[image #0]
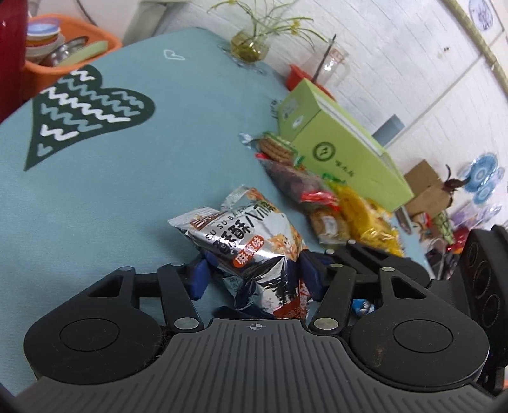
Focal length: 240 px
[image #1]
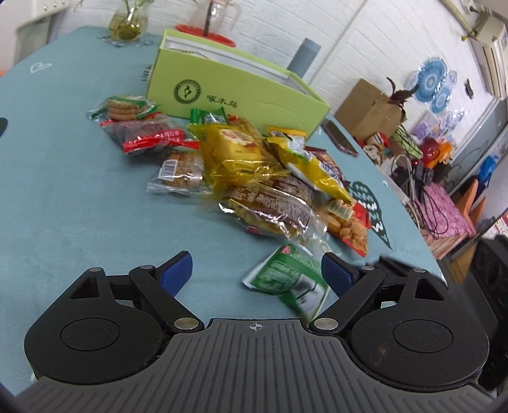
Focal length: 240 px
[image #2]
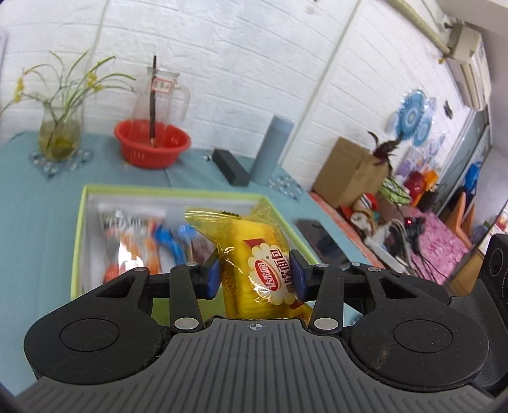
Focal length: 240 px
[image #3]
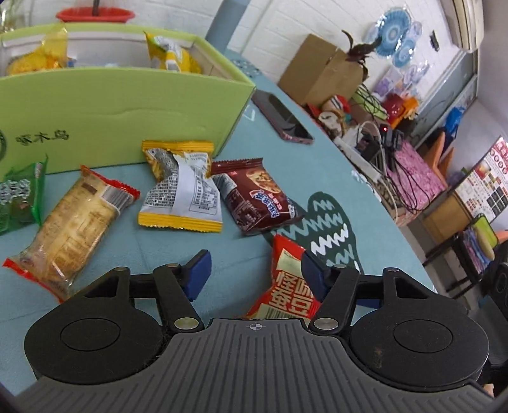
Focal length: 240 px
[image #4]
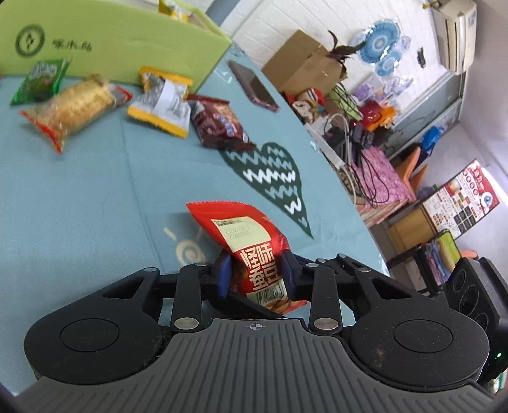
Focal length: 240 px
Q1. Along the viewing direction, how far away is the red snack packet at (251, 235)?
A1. Around 14.1 centimeters

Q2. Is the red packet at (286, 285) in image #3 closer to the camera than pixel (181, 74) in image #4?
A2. Yes

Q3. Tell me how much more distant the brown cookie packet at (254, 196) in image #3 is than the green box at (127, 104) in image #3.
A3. Around 6.2 centimeters

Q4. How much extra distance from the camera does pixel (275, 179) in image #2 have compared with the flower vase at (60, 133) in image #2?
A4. Around 37.9 centimeters

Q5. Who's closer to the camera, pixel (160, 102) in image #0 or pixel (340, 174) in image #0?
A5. Pixel (160, 102) in image #0

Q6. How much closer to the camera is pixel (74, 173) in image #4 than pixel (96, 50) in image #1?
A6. 20.8 centimeters

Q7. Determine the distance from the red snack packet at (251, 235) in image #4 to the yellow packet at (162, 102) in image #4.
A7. Around 15.7 centimeters

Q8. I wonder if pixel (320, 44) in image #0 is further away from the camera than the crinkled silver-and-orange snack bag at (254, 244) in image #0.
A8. Yes

